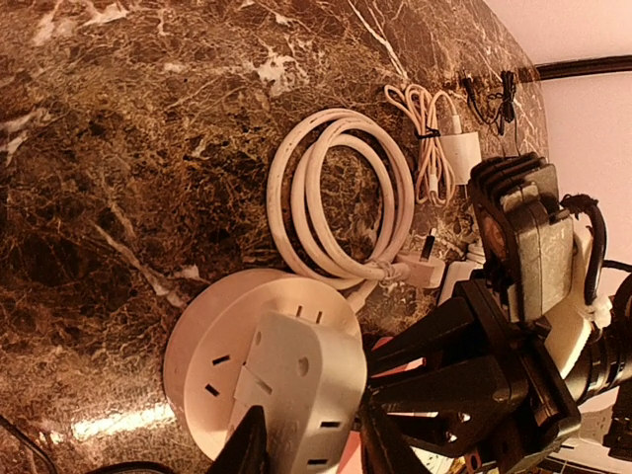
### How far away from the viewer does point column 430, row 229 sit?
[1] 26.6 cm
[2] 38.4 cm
1

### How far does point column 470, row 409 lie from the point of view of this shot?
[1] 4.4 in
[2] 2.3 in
1

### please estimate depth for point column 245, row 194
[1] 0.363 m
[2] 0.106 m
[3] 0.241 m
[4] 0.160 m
4

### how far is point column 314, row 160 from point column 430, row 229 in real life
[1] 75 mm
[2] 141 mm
2

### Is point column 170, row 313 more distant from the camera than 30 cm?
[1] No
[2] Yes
1

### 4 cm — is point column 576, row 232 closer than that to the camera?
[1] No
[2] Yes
1

